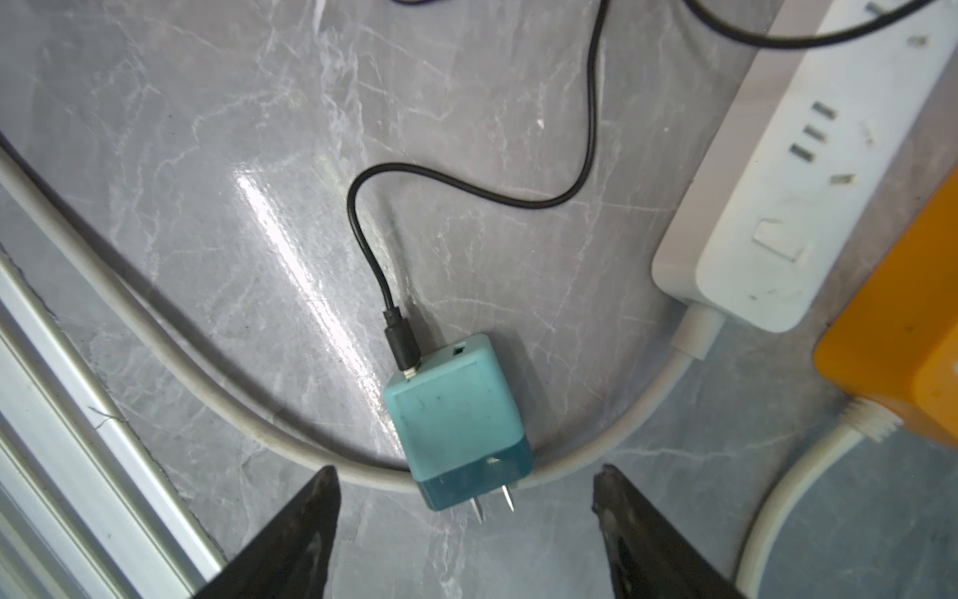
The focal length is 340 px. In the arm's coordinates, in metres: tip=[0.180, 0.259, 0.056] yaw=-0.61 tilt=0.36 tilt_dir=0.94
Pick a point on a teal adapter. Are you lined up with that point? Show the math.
Teal adapter: pixel (454, 413)
Going straight down, the gripper lands at: (470, 445)
Gap right in the image ≈ -0.006 m
Gap up in the image ≈ 0.010 m
Image right, in the arm's axes = (cos(yaw), sin(yaw)) = (cos(-0.61), sin(-0.61)) = (0.820, -0.573)
Image up, in the arm's axes = (-sin(yaw), cos(yaw)) = (0.573, 0.820)
Move = gap right * image right + gap up * image up = -0.006 * (0.820, -0.573) + 0.010 * (0.573, 0.820) = (0.001, 0.012) m
Target = tip + move = (0.180, 0.259) + (0.001, 0.012) = (0.181, 0.271) m
Length of the move = sqrt(0.001^2 + 0.012^2) = 0.012 m
Lined up (within 0.02 m)? 0.012 < 0.02, so yes
